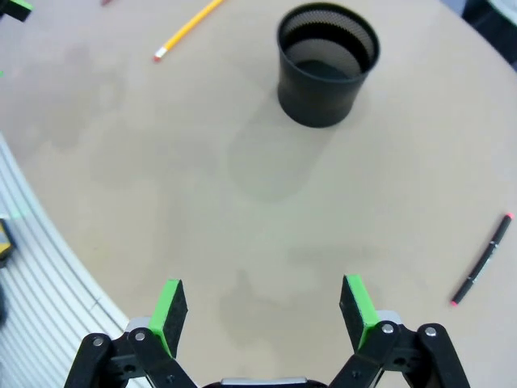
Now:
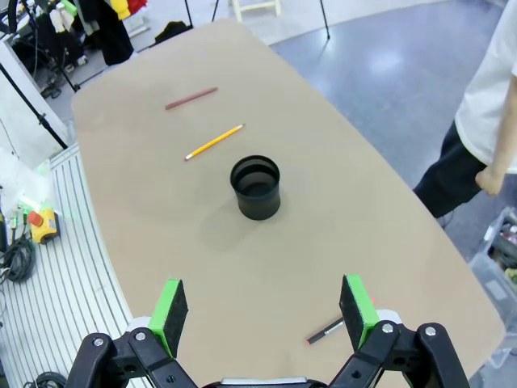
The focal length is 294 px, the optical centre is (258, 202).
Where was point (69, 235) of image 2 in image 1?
[26, 241]
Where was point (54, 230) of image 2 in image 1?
[7, 245]
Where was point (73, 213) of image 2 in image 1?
[22, 208]
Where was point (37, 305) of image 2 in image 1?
[30, 350]
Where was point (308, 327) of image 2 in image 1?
[450, 279]
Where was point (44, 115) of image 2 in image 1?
out of view
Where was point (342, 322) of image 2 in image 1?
[489, 257]
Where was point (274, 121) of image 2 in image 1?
out of view
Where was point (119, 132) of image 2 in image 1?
[42, 63]
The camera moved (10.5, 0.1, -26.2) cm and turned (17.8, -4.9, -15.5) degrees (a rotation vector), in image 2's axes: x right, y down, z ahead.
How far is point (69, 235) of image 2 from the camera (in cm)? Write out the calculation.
Same point in image 1: (26, 241)
Lens distortion: too large to triangulate
Estimated depth: about 71.9 cm
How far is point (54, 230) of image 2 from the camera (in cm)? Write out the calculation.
Same point in image 1: (7, 245)
Lens distortion: too large to triangulate
Estimated depth: about 69.8 cm
